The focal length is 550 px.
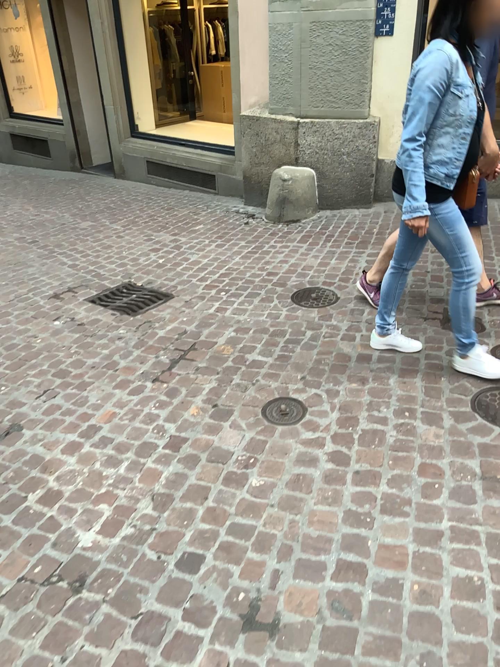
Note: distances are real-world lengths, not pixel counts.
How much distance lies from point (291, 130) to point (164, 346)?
8.46ft

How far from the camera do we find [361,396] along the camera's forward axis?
98.4 inches

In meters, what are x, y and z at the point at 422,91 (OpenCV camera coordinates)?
(0.64, -0.87, 2.05)

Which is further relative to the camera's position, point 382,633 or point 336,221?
point 336,221

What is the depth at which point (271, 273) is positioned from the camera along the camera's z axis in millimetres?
3830

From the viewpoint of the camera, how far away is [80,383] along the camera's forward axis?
9.18 feet

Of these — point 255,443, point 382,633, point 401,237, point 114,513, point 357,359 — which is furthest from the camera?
point 357,359

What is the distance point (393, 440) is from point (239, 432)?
2.08ft

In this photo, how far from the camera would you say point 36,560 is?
72.2 inches

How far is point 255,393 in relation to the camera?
103 inches

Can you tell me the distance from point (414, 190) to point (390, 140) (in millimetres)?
2769

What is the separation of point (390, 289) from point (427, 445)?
2.84 feet

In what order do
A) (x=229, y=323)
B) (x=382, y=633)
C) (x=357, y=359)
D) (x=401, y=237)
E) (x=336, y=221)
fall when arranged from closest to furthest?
1. (x=382, y=633)
2. (x=401, y=237)
3. (x=357, y=359)
4. (x=229, y=323)
5. (x=336, y=221)

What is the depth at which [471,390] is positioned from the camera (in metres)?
2.46

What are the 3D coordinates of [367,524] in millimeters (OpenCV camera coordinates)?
(396, 662, 1859)

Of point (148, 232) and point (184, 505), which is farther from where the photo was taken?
point (148, 232)

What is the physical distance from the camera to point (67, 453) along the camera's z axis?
231 cm

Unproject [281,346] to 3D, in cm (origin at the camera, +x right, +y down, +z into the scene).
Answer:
(17, 11, 295)

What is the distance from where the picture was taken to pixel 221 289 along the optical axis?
3686 mm

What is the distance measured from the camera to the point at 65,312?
357 cm

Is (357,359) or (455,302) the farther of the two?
(357,359)

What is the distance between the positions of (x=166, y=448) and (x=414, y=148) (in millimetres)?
1549

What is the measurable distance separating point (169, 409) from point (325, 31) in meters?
3.27
